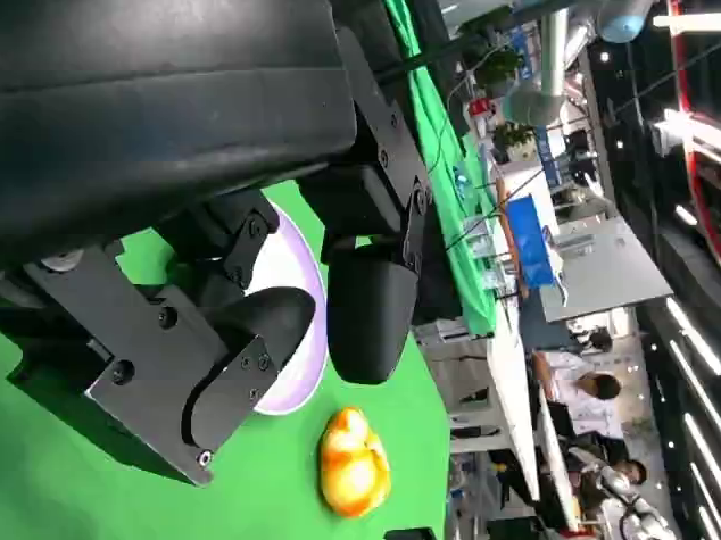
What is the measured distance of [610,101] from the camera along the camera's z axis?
14.780 ft

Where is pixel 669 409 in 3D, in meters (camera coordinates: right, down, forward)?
(2.881, 1.312, 4.097)

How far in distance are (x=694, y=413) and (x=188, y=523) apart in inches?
196.56

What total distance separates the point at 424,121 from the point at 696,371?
429.2 cm

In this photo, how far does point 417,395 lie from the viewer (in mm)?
717

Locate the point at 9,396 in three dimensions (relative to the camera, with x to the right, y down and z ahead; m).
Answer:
(-0.169, 0.061, 0.215)

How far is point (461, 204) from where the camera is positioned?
1040mm

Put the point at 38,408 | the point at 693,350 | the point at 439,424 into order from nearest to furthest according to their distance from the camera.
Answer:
the point at 38,408, the point at 439,424, the point at 693,350

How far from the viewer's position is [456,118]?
128.4 cm

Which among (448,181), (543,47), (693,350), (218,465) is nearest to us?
(218,465)

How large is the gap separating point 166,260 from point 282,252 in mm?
145

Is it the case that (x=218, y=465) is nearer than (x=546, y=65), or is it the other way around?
(x=218, y=465)

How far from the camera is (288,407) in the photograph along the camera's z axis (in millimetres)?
383

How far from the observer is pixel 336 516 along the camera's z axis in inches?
16.90

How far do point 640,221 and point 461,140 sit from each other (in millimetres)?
4241

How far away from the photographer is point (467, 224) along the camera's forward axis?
101.1 centimetres

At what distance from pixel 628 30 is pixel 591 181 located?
3.39 metres

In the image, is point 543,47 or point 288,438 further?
point 543,47

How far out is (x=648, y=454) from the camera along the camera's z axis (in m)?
4.13

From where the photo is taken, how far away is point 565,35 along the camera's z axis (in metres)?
1.34

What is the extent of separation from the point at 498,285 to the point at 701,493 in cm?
441.3

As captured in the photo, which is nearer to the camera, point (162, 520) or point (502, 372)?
point (162, 520)

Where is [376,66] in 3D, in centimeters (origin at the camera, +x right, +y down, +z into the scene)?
(3.2, -39.9, 87.3)
